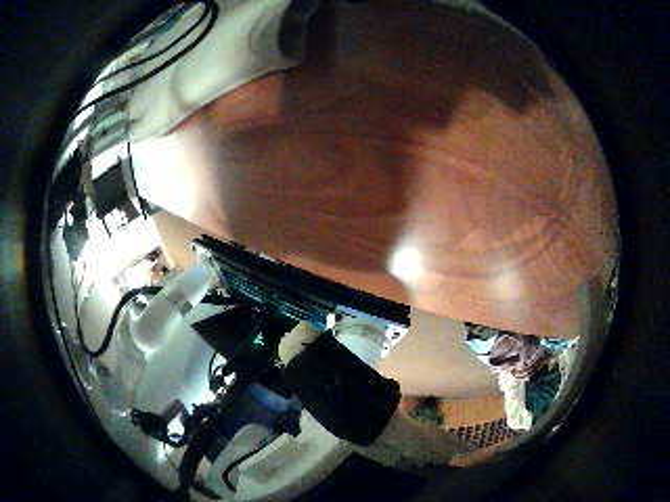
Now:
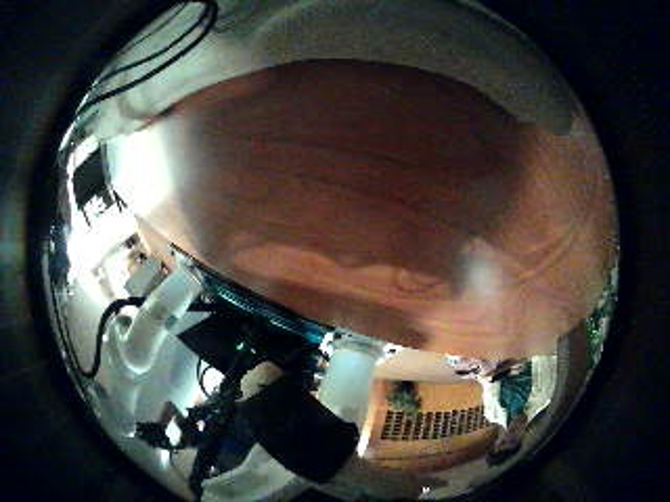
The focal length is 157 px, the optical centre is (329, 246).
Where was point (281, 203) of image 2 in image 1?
[270, 155]
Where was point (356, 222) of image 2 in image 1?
[314, 155]
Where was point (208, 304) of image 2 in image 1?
[222, 297]
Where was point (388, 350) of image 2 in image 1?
[392, 334]
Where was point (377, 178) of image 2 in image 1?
[319, 123]
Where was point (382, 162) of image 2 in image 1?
[319, 113]
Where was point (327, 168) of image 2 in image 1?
[292, 125]
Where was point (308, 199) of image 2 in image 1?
[285, 148]
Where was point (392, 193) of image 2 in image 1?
[329, 129]
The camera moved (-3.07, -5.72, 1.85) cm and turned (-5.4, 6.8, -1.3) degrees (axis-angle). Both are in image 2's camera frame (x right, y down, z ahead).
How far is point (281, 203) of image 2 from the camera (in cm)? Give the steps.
In image 1: (270, 155)
Lens distortion: too large to triangulate
Estimated depth ≈ 7.2 cm
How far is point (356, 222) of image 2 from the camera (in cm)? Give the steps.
In image 1: (314, 155)
Lens distortion: too large to triangulate
Estimated depth ≈ 6.6 cm
